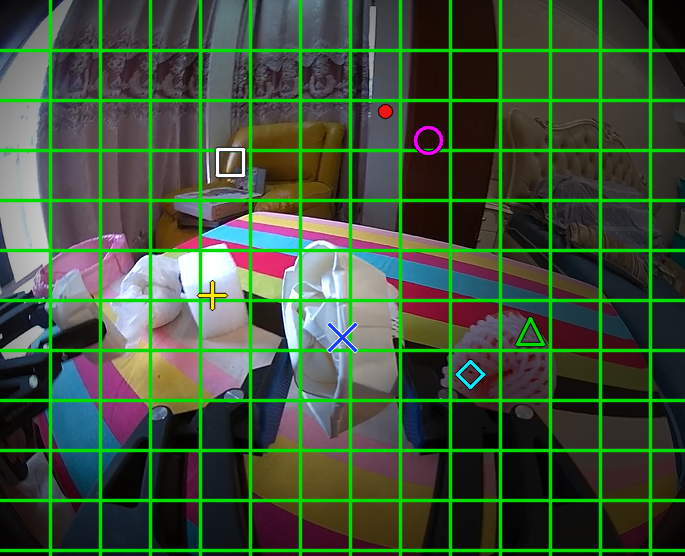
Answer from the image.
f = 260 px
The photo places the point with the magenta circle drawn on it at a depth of 64.3 centimetres.
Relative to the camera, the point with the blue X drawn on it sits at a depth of 8.7 centimetres.
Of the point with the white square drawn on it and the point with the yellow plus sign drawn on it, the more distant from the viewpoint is the point with the white square drawn on it.
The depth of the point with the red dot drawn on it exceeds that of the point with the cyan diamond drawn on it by 114.8 centimetres.
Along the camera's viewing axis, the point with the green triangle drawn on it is 13.7 centimetres out.
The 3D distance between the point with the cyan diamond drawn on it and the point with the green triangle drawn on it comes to 4.9 centimetres.
